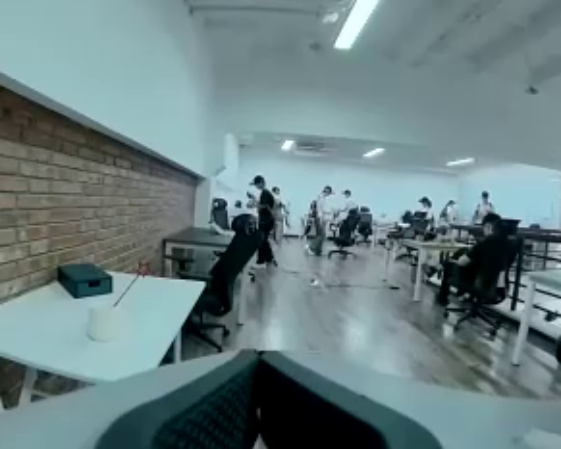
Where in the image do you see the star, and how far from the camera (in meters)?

no star in view

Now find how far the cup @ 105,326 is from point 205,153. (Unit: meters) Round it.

roughly 3.0 metres

